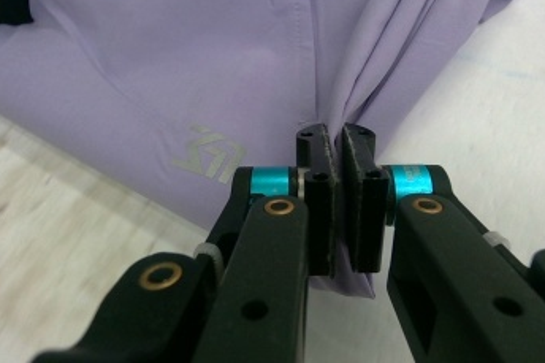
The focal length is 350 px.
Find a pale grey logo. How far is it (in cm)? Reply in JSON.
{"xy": [216, 152], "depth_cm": 11.6}
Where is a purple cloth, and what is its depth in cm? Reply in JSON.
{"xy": [168, 76], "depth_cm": 13.5}
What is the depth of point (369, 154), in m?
0.09
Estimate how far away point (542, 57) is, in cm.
13.0
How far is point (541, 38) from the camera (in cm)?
13.4
